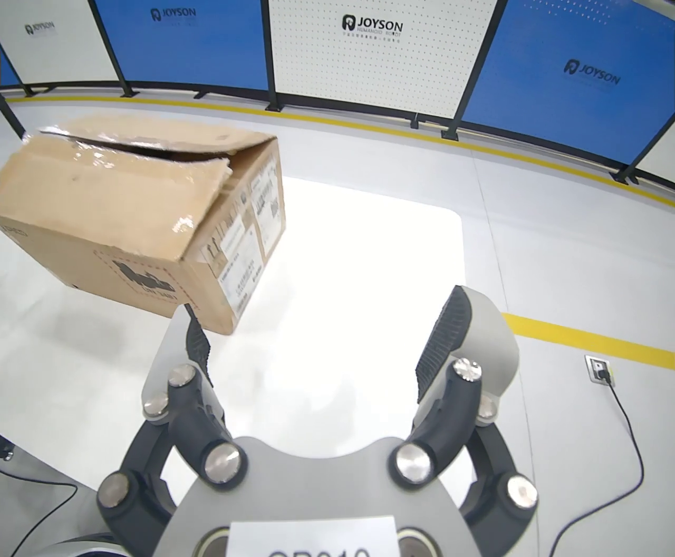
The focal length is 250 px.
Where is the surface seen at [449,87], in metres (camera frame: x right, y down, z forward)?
(0.844, -1.440, 1.802)

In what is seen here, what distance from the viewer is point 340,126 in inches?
78.52

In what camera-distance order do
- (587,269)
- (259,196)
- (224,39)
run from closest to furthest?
1. (259,196)
2. (587,269)
3. (224,39)

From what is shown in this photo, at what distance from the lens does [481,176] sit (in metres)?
1.722

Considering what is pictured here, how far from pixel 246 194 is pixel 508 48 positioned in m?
2.254

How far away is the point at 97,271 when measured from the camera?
294 mm

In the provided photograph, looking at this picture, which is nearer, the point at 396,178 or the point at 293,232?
the point at 293,232

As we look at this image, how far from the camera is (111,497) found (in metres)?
0.059

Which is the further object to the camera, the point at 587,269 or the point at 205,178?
the point at 587,269

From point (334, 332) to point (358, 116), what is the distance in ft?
7.471

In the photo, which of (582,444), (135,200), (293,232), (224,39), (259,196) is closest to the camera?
(135,200)

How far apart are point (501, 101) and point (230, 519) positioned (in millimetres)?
2537

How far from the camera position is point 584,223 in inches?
60.02

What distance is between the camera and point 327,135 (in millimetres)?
1905

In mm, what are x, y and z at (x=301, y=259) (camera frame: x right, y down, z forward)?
(-56, -34, 431)

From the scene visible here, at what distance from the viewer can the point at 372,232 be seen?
1.554ft

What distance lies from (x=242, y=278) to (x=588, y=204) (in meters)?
2.305

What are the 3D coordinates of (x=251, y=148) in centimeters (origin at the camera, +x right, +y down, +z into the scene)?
(-10.7, -17.0, 32.3)

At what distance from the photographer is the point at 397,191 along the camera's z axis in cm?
157.0

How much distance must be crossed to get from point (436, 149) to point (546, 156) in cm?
90.5

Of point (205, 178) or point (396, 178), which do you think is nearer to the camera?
point (205, 178)

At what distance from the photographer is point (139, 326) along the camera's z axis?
1.139ft

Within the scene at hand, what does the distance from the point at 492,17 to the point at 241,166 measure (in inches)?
85.93
